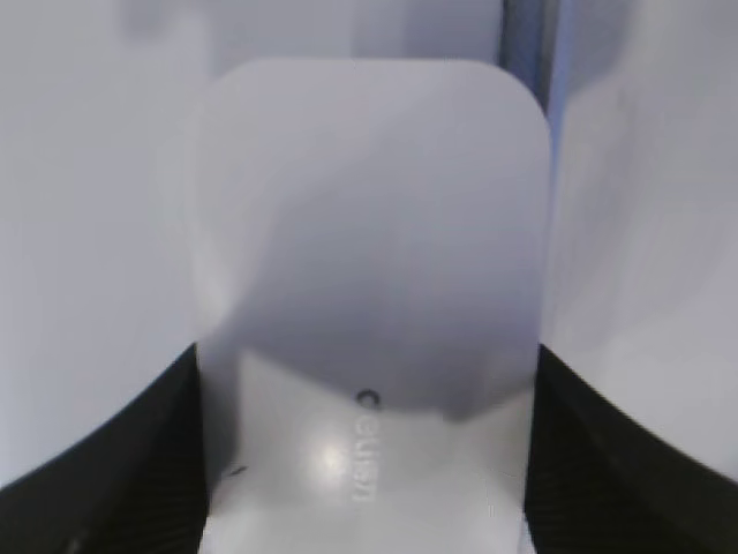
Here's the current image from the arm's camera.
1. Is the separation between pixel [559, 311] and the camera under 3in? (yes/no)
no
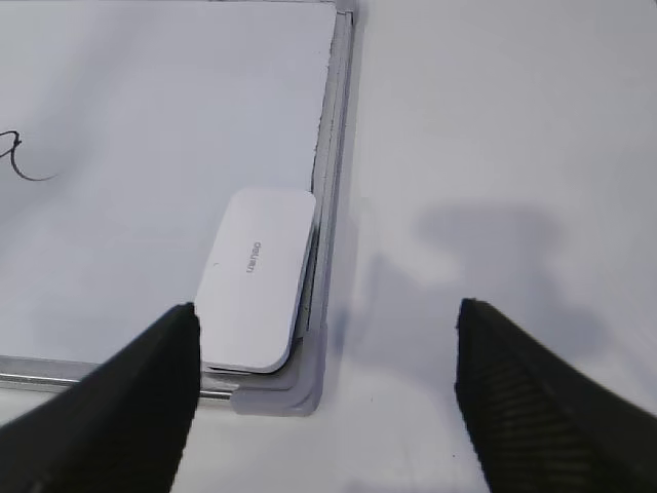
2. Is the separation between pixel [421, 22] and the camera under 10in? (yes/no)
no
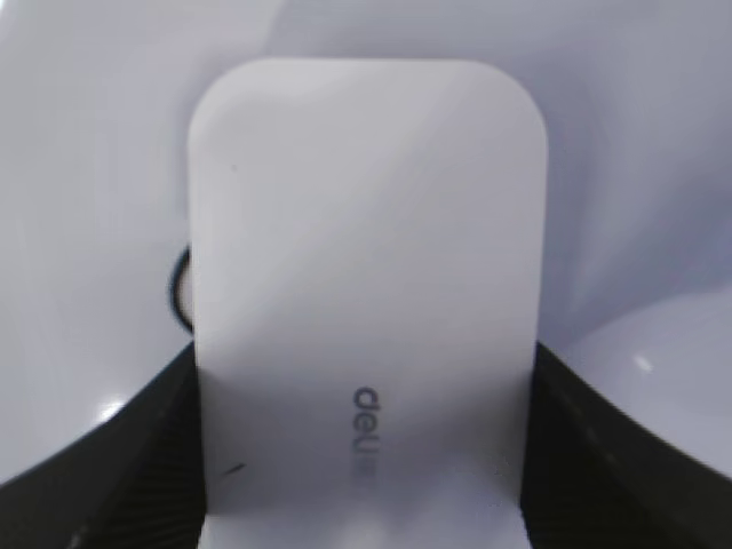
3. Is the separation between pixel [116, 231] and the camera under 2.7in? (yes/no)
no
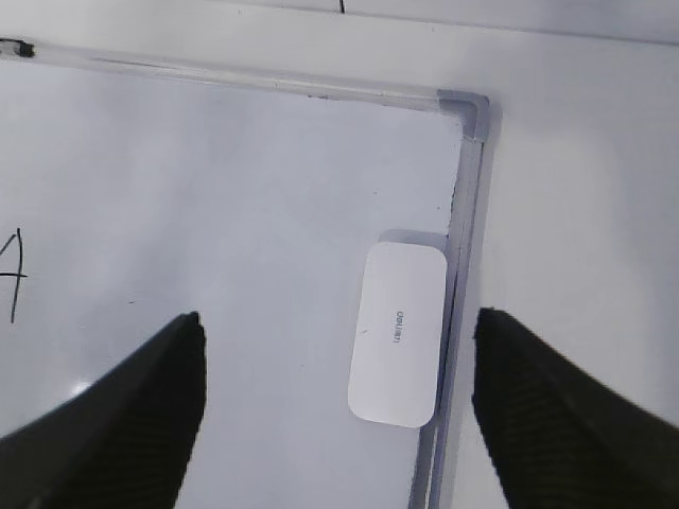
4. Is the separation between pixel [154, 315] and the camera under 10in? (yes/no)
no
